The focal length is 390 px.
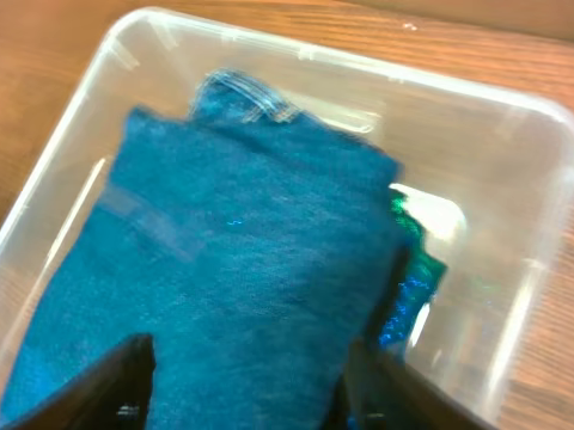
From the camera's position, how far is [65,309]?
0.688 ft

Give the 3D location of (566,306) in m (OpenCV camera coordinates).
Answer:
(0.186, 0.061, 0.278)

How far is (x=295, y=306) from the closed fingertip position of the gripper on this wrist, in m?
0.084

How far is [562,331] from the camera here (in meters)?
0.275

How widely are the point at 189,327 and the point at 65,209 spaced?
13.4 centimetres

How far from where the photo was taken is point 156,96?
0.948ft

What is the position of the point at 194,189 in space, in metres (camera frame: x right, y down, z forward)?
(-0.049, -0.014, 0.202)

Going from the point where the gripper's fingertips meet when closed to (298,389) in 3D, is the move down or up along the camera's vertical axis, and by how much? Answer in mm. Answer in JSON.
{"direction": "down", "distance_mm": 41}

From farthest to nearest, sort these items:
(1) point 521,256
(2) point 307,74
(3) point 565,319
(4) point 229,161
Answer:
(3) point 565,319 → (2) point 307,74 → (4) point 229,161 → (1) point 521,256

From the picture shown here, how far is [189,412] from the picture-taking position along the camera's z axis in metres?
0.177

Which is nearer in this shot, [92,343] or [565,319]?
[92,343]

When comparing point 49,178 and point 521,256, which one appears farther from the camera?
point 49,178

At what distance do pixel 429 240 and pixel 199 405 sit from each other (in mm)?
202

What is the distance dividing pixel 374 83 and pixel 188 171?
110 millimetres

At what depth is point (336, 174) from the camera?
182 millimetres

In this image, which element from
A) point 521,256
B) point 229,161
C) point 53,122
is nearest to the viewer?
point 521,256

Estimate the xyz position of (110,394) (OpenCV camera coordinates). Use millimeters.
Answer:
(-31, 32, 66)

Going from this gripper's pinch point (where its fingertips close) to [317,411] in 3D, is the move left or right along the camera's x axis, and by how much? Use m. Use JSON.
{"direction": "right", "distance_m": 0.022}

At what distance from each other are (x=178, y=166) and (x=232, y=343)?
0.096 meters

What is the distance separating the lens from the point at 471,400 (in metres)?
0.161

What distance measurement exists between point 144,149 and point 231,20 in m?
0.245

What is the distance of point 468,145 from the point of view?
0.743 feet

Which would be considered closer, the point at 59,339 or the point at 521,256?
the point at 521,256

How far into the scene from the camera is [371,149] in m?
0.195

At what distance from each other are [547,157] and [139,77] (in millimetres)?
247

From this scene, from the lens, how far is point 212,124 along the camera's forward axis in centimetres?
20.4

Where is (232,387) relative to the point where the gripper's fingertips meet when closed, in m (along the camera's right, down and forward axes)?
(-0.016, 0.045, 0.083)
